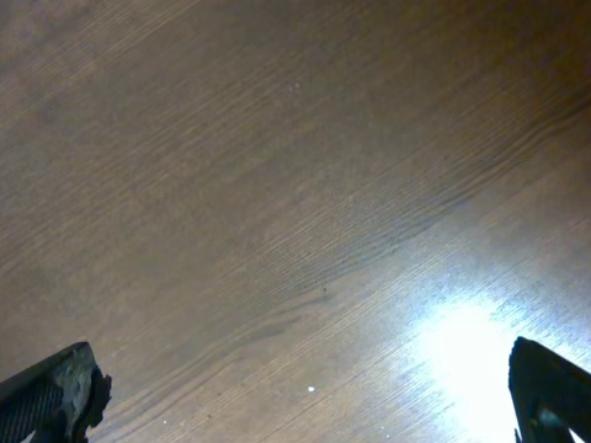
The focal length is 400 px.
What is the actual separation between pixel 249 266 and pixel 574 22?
0.37 meters

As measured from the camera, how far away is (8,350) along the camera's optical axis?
0.33 meters

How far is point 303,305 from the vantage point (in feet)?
1.16

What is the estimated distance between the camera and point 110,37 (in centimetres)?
33.1

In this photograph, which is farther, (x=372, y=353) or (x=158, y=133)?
(x=372, y=353)

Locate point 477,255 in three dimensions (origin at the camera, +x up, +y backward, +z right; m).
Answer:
(-0.031, -0.367, 0.166)

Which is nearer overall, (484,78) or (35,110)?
(35,110)

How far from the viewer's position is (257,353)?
1.149 ft

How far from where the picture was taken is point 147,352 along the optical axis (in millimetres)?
341

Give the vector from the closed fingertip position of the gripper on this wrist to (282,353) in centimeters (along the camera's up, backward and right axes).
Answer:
(-8.2, -25.8, -0.9)

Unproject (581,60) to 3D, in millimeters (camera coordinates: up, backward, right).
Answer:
(148, -369, 264)

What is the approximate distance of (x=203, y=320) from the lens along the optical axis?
0.34m

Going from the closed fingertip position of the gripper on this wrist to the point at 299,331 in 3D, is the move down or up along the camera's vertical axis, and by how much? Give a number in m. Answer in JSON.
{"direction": "down", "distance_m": 0.063}

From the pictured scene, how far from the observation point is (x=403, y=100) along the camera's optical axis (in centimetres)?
35.6

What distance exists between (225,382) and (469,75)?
1.145 ft

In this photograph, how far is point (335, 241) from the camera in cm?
35.4

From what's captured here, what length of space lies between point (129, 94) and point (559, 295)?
428 mm

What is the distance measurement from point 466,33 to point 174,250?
1.060ft

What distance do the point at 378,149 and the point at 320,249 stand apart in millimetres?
102

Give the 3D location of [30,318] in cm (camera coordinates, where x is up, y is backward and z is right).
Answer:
(-8.1, -33.0, -22.3)

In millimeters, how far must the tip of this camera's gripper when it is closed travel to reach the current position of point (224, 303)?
261

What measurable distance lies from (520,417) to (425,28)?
34.9 cm

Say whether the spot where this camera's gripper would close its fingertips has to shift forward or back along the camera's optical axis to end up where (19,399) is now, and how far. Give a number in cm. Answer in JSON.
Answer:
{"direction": "back", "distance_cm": 2.8}

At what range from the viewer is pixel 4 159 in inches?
12.77
